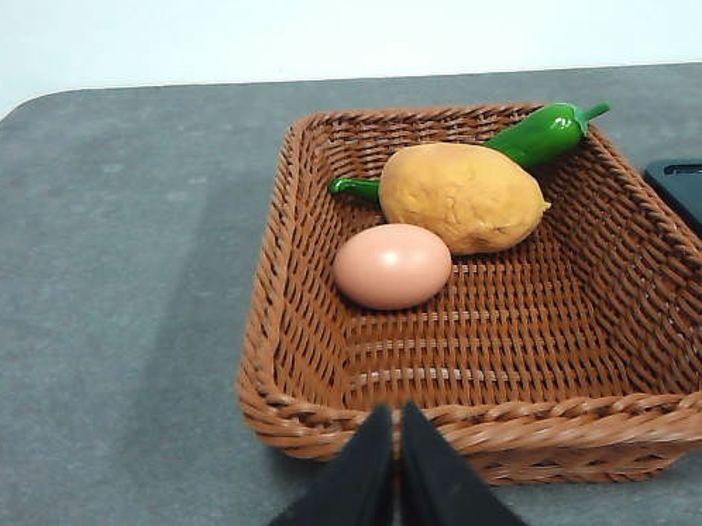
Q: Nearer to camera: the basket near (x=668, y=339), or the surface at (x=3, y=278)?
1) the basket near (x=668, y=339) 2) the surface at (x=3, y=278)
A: 1
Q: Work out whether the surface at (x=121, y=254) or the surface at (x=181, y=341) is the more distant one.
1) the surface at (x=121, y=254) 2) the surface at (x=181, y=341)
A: 1
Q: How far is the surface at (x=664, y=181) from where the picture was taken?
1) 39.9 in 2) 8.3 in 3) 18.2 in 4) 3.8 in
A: 3
